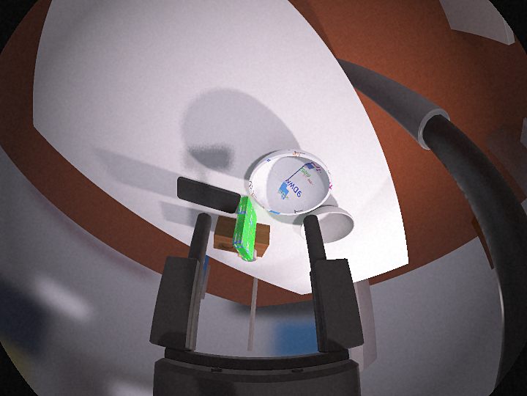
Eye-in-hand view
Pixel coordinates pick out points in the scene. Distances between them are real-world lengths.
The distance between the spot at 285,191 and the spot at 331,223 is 17.7 cm.
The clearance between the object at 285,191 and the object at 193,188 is 6.5 cm.
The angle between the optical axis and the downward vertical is 47 deg.
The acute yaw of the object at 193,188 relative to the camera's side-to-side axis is 20 deg.
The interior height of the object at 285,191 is 4.8 cm.
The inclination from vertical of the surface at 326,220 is 89 deg.
